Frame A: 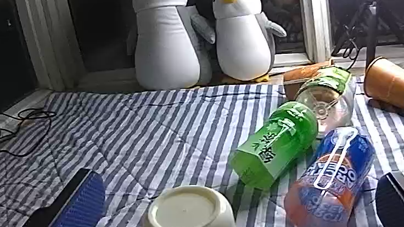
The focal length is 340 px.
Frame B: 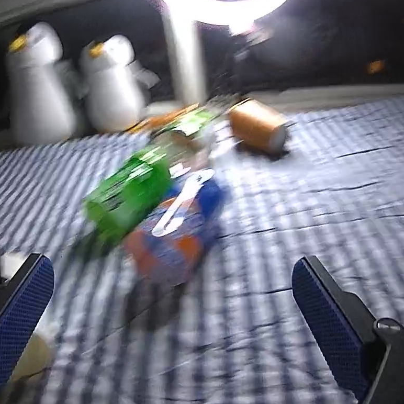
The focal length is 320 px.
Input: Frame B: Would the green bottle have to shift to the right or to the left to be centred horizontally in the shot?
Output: right
